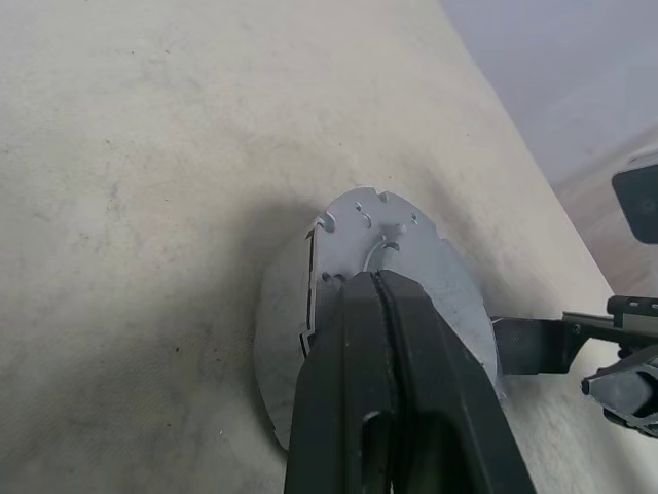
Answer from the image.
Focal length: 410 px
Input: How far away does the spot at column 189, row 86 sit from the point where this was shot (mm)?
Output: About 149 mm
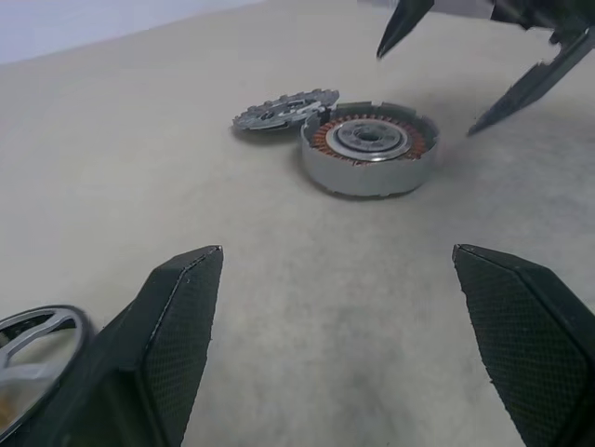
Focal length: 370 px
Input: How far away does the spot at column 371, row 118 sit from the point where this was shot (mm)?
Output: About 279 mm
